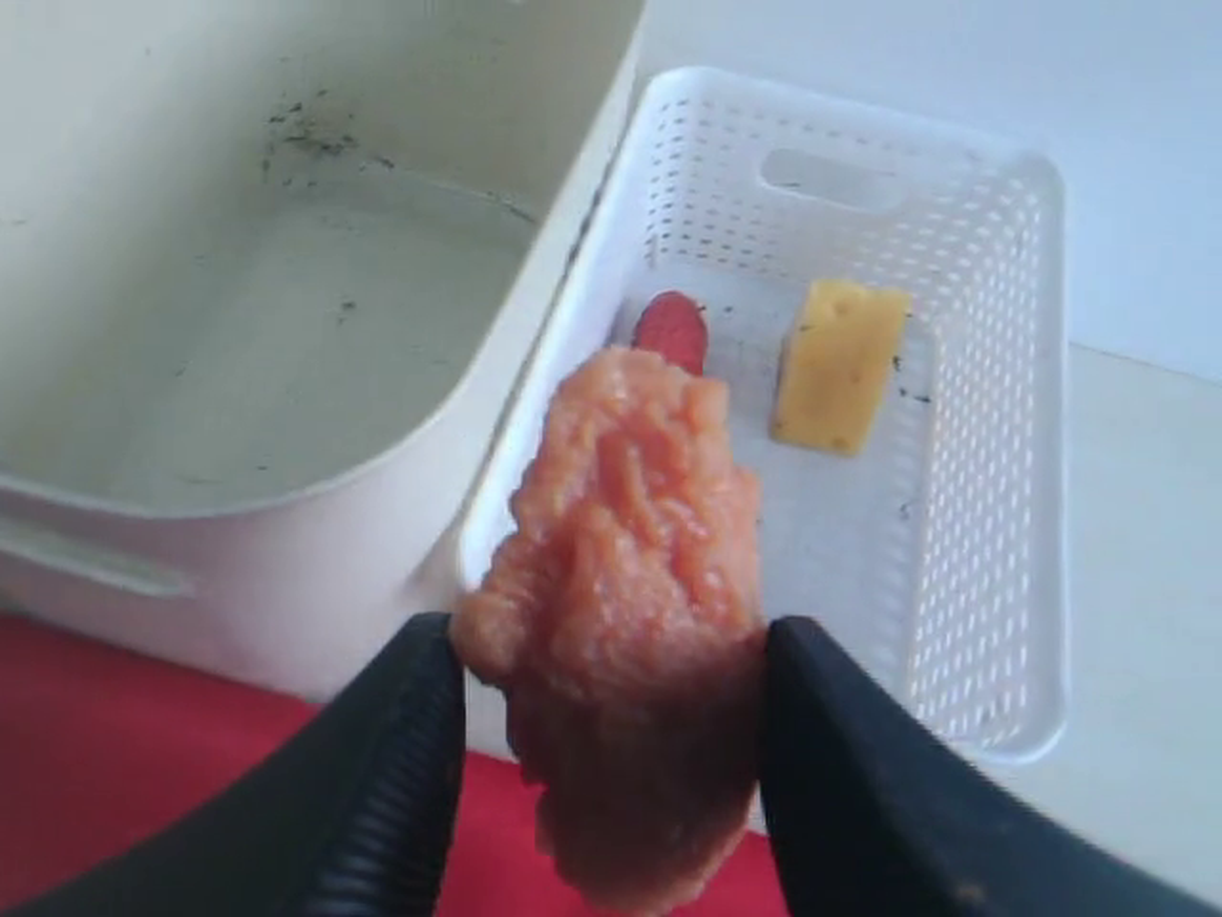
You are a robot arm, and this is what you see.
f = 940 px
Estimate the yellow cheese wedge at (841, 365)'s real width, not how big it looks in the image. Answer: I'd say 3.7 cm.
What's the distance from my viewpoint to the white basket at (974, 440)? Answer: Depth: 31.0 cm.
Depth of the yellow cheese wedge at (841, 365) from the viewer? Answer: I'd say 32.3 cm.
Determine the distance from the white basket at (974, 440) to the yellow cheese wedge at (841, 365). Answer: Around 4.9 cm, point to point.
